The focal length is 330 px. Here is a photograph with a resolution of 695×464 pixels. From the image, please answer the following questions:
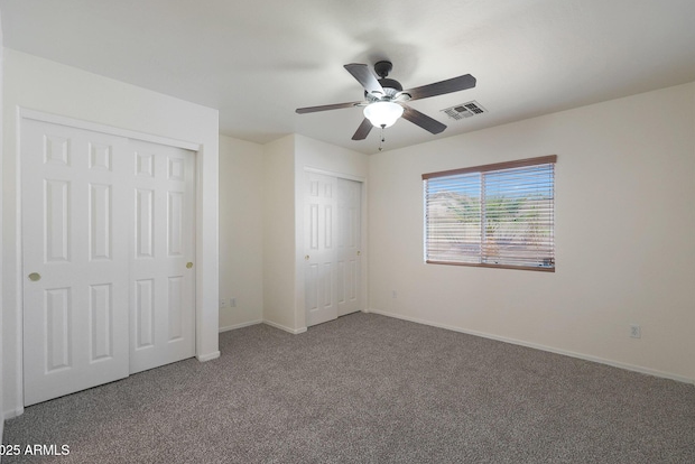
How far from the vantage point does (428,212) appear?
4469 mm

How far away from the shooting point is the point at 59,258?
2.48 meters

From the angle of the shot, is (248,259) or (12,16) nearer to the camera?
(12,16)

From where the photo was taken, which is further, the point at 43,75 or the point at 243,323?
the point at 243,323

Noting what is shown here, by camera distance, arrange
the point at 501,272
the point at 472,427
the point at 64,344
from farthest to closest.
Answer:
1. the point at 501,272
2. the point at 64,344
3. the point at 472,427

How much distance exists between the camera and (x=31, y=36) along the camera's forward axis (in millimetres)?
2084

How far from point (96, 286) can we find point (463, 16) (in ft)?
10.8

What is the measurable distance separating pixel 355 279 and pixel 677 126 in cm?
388

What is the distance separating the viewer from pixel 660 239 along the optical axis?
9.33ft

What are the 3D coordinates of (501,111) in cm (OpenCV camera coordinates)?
(157, -123, 332)

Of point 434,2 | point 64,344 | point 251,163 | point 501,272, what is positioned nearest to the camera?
point 434,2

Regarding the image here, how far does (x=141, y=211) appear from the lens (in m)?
2.94

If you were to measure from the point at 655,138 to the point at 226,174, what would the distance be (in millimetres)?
4468

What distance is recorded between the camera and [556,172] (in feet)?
11.1

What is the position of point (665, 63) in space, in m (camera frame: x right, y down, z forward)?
(2.34, -1.24, 2.40)

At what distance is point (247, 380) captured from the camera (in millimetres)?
2772

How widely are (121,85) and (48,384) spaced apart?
2389 millimetres

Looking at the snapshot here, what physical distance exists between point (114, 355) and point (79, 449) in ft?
3.13

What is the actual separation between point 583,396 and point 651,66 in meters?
2.54

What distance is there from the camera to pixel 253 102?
3117 mm

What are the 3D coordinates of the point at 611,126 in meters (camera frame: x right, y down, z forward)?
(2.49, -1.00, 3.08)

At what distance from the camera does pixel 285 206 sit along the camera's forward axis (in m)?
4.18
